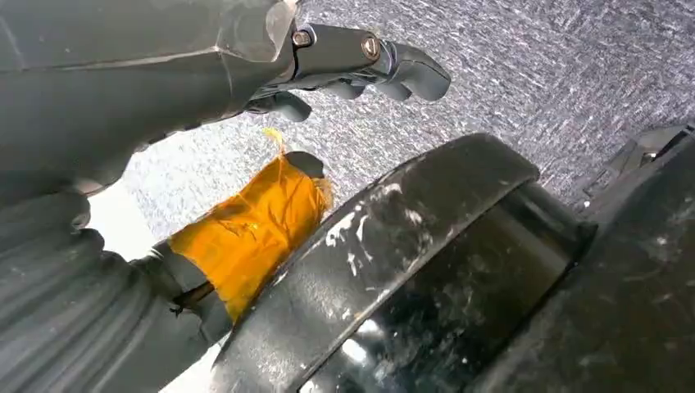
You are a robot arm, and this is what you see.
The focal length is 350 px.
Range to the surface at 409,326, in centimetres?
6.6 centimetres.
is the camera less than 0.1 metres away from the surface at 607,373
Yes.
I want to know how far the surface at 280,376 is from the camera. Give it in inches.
2.7 inches.
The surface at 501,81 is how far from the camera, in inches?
23.1 inches.
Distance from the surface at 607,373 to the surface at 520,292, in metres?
0.018 metres.
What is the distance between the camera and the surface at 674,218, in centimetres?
7.2 centimetres.
